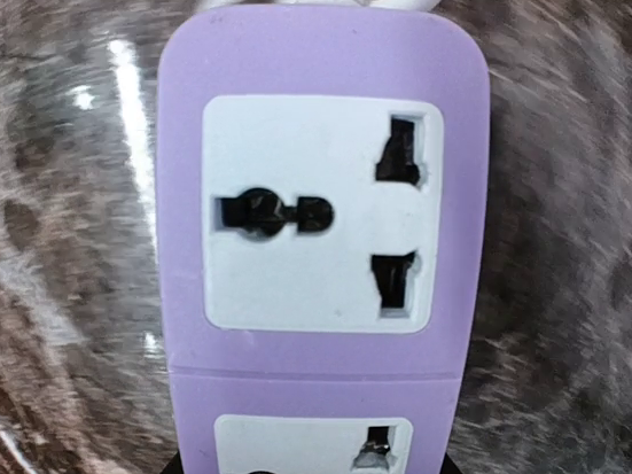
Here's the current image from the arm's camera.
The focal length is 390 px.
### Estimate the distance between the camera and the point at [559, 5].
It's about 0.078 metres away.

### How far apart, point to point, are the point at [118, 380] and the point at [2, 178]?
approx 0.070 metres

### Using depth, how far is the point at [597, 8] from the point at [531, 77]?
Roughly 0.035 metres.

